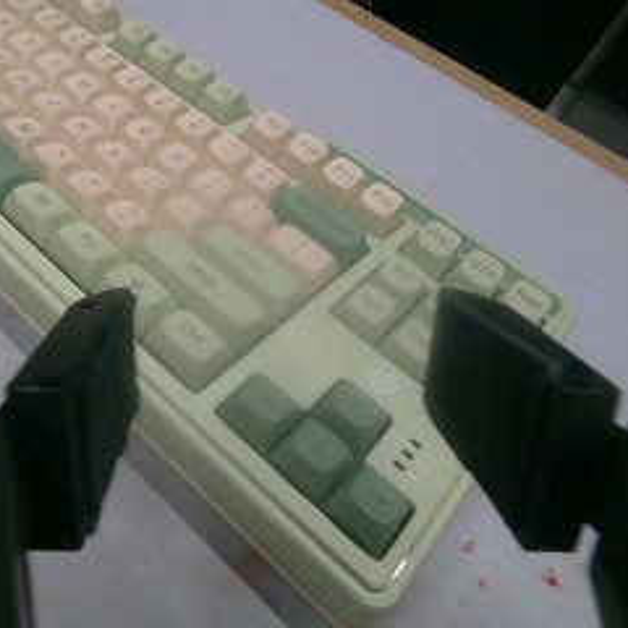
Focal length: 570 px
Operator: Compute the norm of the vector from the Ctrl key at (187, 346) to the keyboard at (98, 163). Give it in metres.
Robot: 0.09 metres.
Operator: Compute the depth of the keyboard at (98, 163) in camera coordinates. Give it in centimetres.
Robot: 21 centimetres.
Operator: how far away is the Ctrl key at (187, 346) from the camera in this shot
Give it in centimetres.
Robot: 16 centimetres.
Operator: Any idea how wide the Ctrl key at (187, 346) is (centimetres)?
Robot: 2 centimetres.
